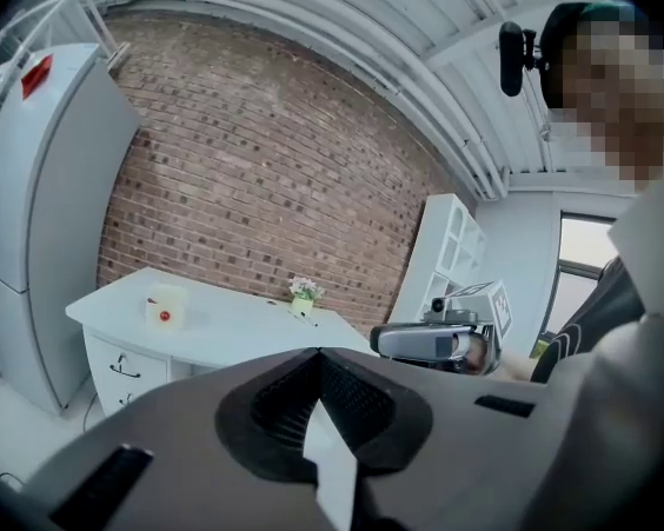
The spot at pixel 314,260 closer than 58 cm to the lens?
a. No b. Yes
a
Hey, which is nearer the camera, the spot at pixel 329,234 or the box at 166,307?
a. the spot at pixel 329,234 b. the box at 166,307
b
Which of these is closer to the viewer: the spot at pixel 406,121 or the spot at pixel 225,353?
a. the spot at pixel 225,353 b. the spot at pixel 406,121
a
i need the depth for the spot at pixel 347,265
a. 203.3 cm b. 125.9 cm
b
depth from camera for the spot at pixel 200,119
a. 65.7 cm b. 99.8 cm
a
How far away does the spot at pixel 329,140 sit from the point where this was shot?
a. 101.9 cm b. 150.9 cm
a
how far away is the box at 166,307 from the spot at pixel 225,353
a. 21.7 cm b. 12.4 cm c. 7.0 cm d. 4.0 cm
a
